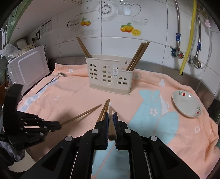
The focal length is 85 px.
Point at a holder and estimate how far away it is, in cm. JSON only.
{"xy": [108, 74], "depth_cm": 32.1}
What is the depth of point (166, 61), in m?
0.34
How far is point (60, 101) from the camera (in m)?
0.31
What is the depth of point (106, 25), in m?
0.32
